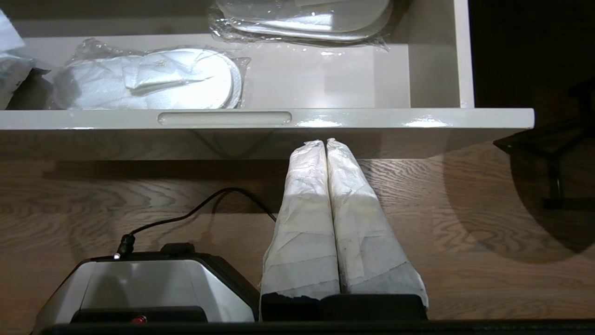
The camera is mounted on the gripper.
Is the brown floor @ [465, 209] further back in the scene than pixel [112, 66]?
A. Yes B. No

A

